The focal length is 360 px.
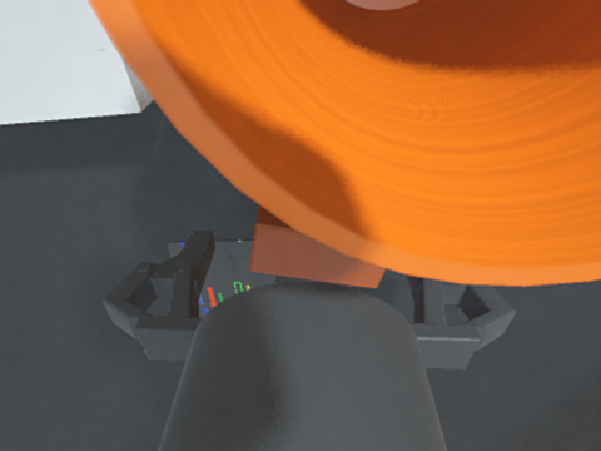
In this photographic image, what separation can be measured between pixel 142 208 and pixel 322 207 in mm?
153

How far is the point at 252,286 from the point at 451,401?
0.650 ft

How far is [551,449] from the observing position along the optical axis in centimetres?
33.9

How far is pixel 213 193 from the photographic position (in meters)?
0.165

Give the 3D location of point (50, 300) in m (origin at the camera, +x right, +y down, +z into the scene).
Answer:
(-0.149, 0.044, 0.213)

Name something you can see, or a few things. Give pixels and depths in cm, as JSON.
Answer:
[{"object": "block", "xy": [304, 256], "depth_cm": 15.1}]

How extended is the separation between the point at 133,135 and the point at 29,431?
0.342 m

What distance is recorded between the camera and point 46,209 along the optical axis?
0.171 metres

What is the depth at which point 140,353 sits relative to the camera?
24.7 cm

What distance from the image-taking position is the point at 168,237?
0.595ft

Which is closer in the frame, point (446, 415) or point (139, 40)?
point (139, 40)

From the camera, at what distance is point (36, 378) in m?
0.270

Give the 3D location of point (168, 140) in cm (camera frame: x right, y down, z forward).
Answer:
(-5.5, -3.5, 14.9)

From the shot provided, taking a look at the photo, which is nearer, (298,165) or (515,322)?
(298,165)

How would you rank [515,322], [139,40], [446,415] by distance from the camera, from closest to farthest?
[139,40] < [515,322] < [446,415]

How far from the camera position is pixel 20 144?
5.92 inches

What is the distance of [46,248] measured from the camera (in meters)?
0.187

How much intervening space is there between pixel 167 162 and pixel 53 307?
0.136m
